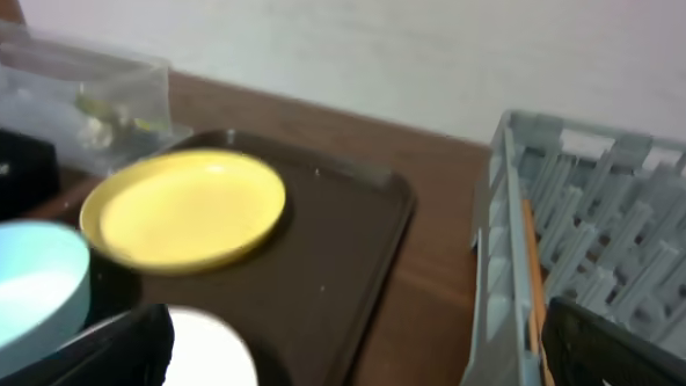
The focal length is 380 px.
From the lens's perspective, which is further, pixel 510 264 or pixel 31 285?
pixel 31 285

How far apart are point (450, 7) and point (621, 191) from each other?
1.072 ft

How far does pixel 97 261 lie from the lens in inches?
12.60

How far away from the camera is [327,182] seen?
45.5cm

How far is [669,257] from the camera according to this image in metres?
0.256

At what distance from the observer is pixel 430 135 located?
604mm

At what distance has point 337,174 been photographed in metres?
0.472

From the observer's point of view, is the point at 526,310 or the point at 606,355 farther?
the point at 526,310

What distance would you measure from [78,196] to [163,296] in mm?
183

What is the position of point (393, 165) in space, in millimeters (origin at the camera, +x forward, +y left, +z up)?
(513, -69, 38)

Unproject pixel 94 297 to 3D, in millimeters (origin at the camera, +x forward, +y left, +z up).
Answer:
(290, 191, -80)

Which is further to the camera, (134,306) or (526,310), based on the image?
(134,306)

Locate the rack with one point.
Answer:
[585, 220]

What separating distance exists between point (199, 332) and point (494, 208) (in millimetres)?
256

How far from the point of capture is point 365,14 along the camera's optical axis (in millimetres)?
566

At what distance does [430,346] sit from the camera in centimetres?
28.2

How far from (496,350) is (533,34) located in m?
0.456

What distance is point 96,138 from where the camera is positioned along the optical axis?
1.362 ft
